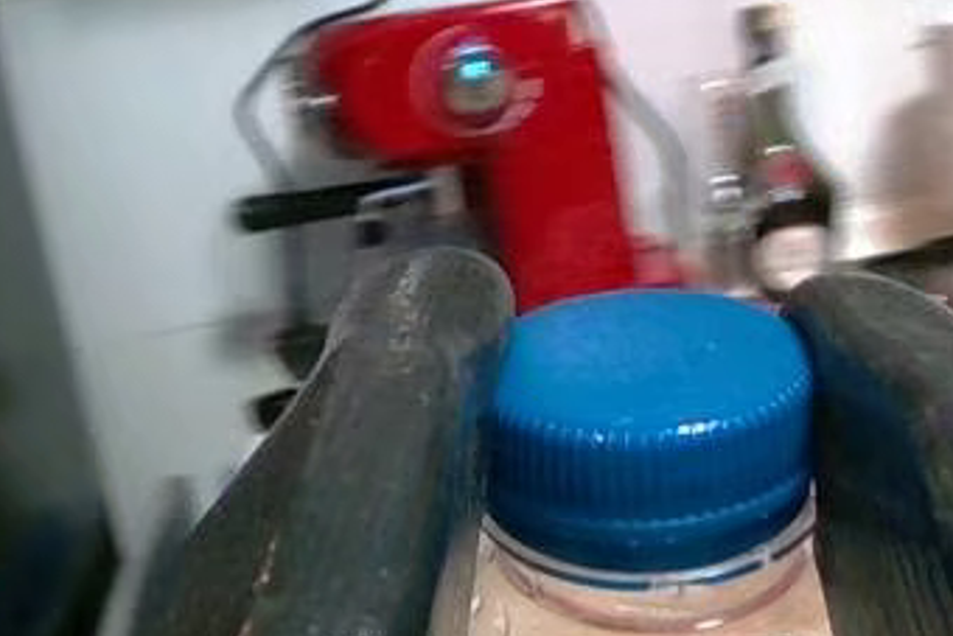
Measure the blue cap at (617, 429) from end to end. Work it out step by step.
Actual size ~ 2.4 cm
Edges: (494, 426), (807, 436)
Size in the image = sqrt((807 - 494)**2 + (436 - 426)**2) = 313 px
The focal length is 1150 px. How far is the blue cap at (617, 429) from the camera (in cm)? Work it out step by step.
Distance from the camera = focal length * actual size / size in the image = 1150 * 2.4 / 313 = 8.8 cm
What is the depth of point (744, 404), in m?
0.08
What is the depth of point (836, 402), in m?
0.09
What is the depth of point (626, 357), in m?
0.09
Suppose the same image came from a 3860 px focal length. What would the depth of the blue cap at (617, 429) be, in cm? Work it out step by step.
Distance from the camera = focal length * actual size / size in the image = 3860 * 2.4 / 313 = 29.6 cm
